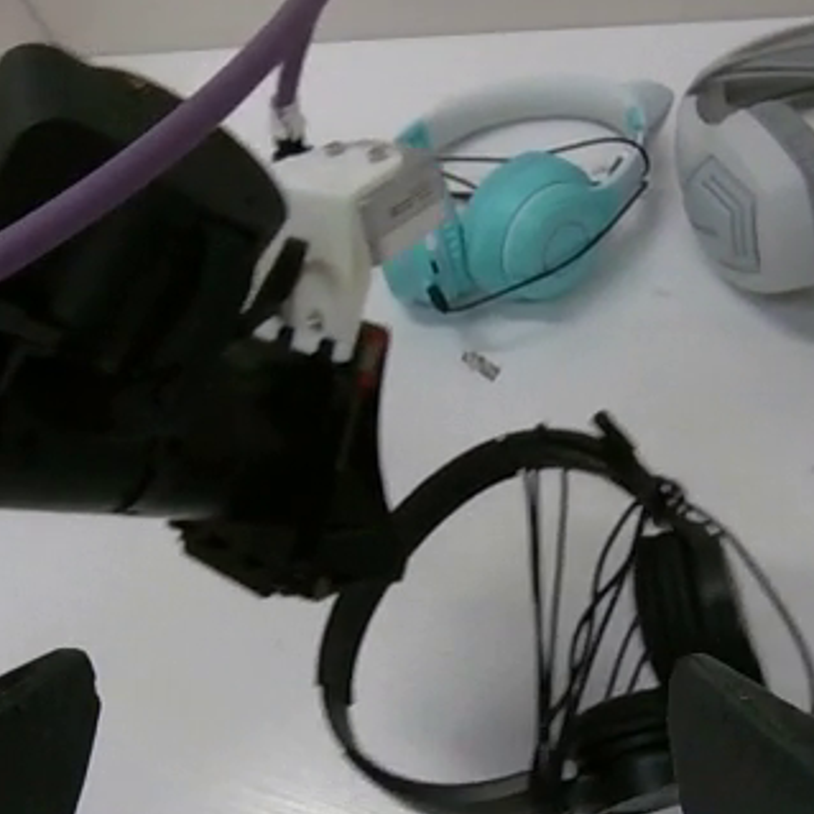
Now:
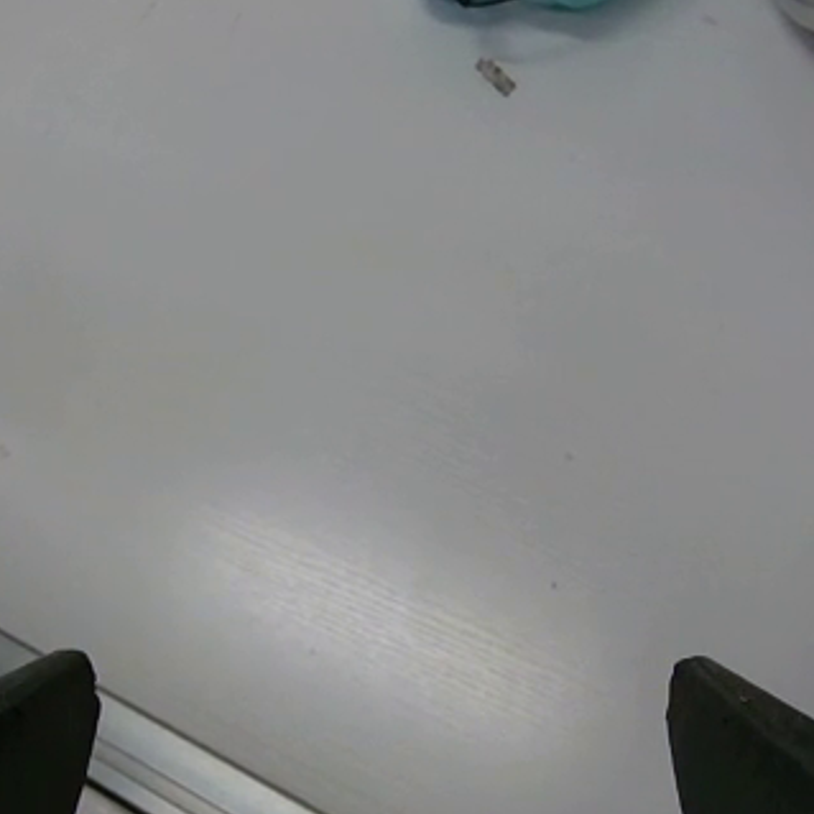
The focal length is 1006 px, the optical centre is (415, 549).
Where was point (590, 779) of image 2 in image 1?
out of view
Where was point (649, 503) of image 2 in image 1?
hidden
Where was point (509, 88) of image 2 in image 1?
[494, 372]
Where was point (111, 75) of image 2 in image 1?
hidden
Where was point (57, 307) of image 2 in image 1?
[102, 621]
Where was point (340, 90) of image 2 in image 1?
hidden
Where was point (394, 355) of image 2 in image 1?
[423, 626]
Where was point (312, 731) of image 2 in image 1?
out of view
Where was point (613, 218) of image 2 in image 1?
hidden
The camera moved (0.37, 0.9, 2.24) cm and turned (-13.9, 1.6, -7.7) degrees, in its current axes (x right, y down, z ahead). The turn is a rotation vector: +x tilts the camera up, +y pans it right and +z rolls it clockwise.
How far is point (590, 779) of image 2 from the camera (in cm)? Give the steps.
Match in image 1: out of view, so can't triangulate
Estimated depth ~ 42.2 cm
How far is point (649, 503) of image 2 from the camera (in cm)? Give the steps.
Match in image 1: hidden, so can't triangulate
Estimated depth ~ 45.2 cm
